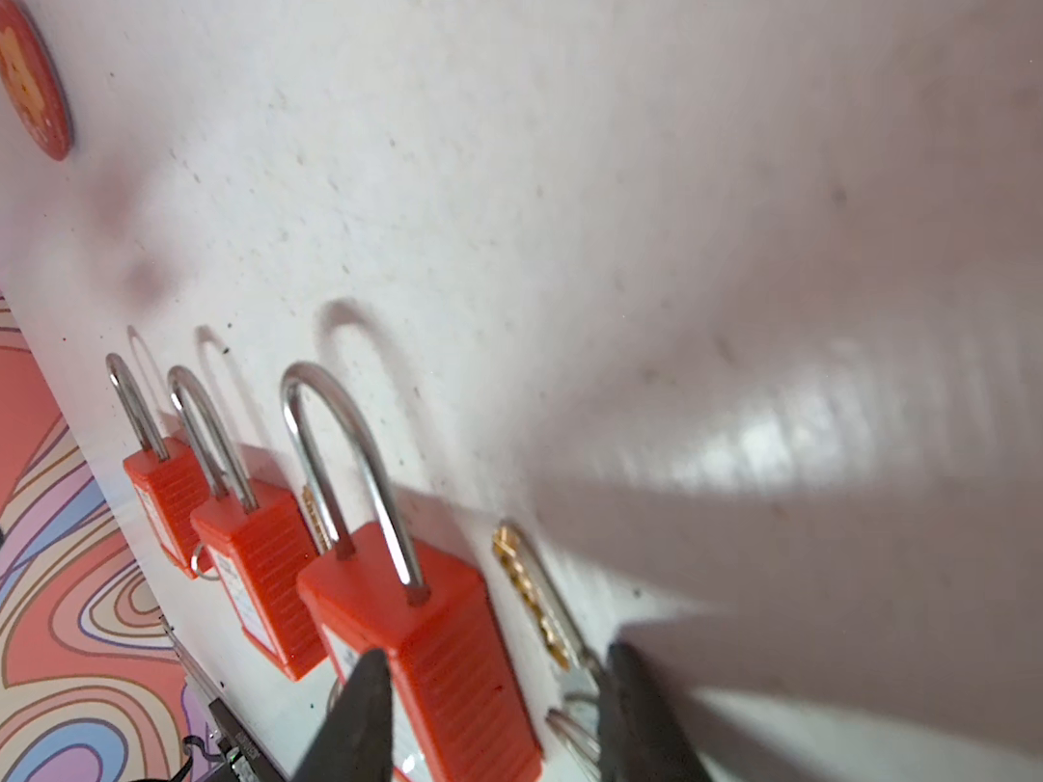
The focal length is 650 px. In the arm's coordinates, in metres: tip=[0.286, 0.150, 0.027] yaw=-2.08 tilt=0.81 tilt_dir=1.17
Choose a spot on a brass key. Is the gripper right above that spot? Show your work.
Brass key: pixel (533, 597)
Spot straight below the gripper: (546, 612)
Gap right in the picture ≈ -0.003 m
Gap up in the picture ≈ 0.002 m
Picture right, in the arm's axes = (cos(yaw), sin(yaw)) = (cos(-2.08), sin(-2.08)) = (-0.487, -0.873)
Picture up, in the arm's axes = (-sin(yaw), cos(yaw)) = (0.873, -0.487)
Move = gap right × picture right + gap up × picture up = -0.003 × (-0.487, -0.873) + 0.002 × (0.873, -0.487) = (0.003, 0.002) m
Target = tip + move = (0.286, 0.150) + (0.003, 0.002) = (0.289, 0.152) m
Distance to move = √(0.003² + 0.002²) = 0.004 m
Lined up (within 0.02 m)? 0.004 < 0.02, so yes
